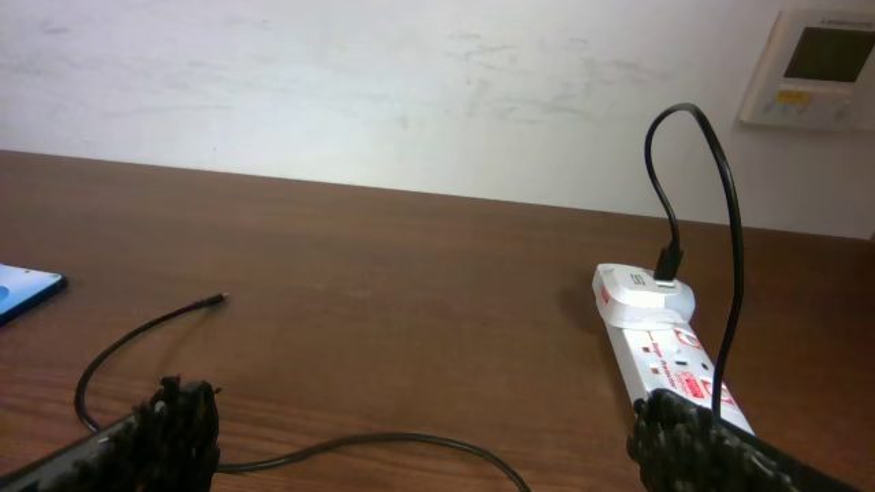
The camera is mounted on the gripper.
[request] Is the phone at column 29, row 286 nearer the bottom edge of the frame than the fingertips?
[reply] no
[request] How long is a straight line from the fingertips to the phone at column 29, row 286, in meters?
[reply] 0.44m
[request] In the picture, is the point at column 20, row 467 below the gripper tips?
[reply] yes
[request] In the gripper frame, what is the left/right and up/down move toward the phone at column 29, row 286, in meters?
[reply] 0.34m to the left, 0.12m down
